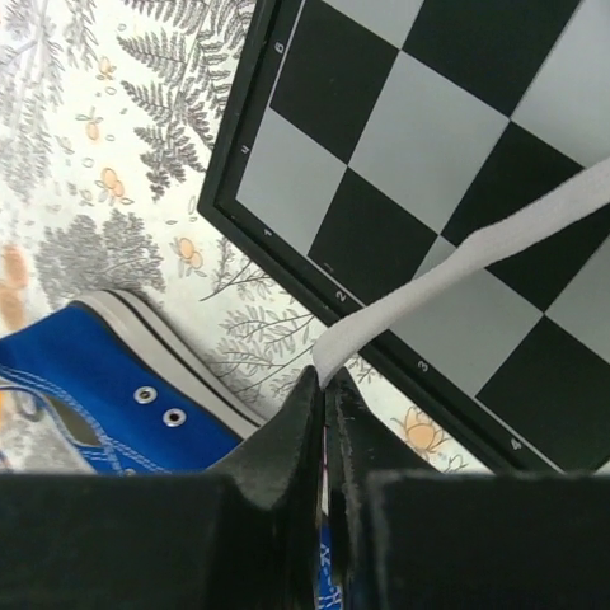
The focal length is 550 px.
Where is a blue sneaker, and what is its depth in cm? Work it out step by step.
Position in the image: (146, 413)
Opposite edges: (66, 439), (172, 330)
Apparent size = √((172 − 66)² + (439 − 330)²) = 152 px
Actual size ≈ 6.9 cm
Depth = focal length × actual size ÷ apparent size = 550 × 6.9 ÷ 152 = 25.0 cm
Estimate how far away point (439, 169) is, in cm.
14.9
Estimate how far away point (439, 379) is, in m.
0.170
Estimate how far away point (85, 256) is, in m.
0.308
